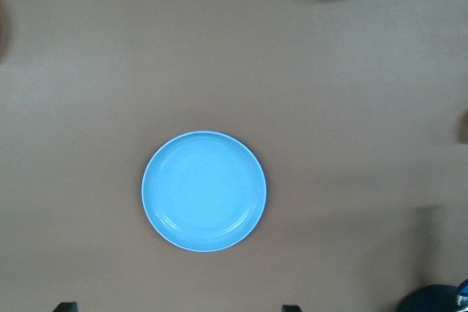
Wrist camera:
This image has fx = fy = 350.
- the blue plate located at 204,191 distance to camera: 56.9 cm
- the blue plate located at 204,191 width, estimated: 20.1 cm
